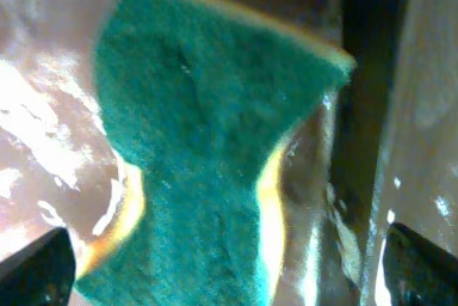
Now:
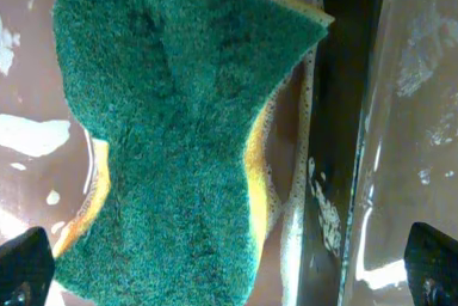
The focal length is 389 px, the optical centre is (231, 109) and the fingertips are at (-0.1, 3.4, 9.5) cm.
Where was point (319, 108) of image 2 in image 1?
[339, 142]
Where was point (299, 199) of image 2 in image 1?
[318, 226]
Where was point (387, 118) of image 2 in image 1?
[405, 149]
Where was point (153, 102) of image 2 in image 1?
[181, 132]
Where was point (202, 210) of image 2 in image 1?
[223, 236]
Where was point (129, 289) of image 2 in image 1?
out of view
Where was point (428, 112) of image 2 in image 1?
[446, 144]
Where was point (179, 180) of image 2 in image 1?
[203, 206]
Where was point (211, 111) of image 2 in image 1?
[234, 143]
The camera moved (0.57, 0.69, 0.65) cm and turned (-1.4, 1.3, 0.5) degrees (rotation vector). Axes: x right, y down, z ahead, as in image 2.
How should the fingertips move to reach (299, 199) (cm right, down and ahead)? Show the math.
In image 1: (318, 226)
Lens distortion: small, but there's too little parallax to triangulate reliably
Depth by eye ≈ 13.9 cm
Right of the camera = (x - centre x) × depth / focal length = (299 - 231) × 13.9 / 389 = 2.4 cm
Down from the camera = (y - centre y) × depth / focal length = (199 - 109) × 13.9 / 389 = 3.2 cm
Offset = (right, down, depth) - fingertips = (2.4, 3.2, 13.9) - (-0.1, 3.4, 9.5) = (2.5, -0.2, 4.4) cm
Between the fingers? no
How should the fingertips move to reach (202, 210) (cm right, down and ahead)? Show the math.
In image 1: (223, 236)
Lens distortion: small
Corrected for the turn = (223, 236) rotated by (1.4, -1.3, -0.5) degrees = (215, 226)
Parallax in y = 226 - 210 = 16 px
Pixels from centre = 226 - 109 = 117 px
Depth = (focal length × move down - pixels from centre × move ahead) / parallax = (389 × 0.69 - 117 × 0.65) / 16 = (268.41 - 76.05) / 16 = 192.36 / 16 = 12.0 cm
Right of the camera = (x - centre x) × depth / focal length = (202 - 231) × 12.0 / 389 = -0.9 cm
Down from the camera = (y - centre y) × depth / focal length = (210 - 109) × 12.0 / 389 = 3.1 cm
Offset = (right, down, depth) - fingertips = (-0.9, 3.1, 12.0) - (-0.1, 3.4, 9.5) = (-0.8, -0.3, 2.5) cm
Between the fingers? no
